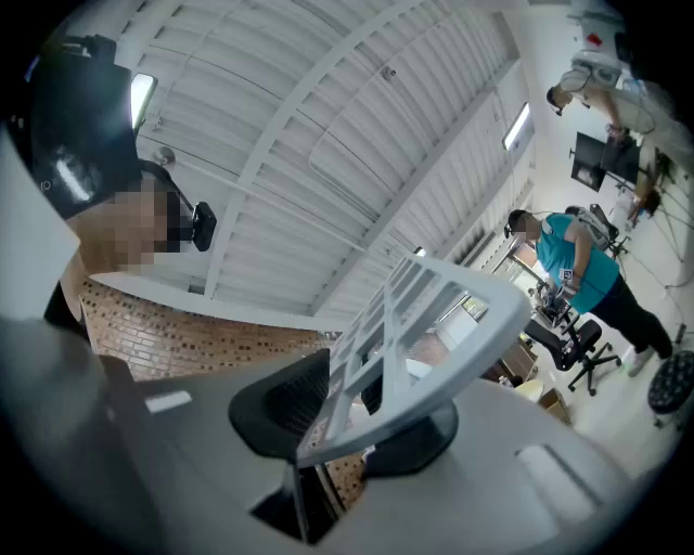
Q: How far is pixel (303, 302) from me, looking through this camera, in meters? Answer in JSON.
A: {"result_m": 2.50}
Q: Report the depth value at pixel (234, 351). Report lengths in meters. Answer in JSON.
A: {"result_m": 1.33}
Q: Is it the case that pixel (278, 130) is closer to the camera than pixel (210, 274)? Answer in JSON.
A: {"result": true}
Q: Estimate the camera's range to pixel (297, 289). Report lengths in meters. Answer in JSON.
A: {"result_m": 2.28}
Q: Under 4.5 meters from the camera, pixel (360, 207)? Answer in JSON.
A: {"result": true}
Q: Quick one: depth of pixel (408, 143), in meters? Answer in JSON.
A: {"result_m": 1.49}
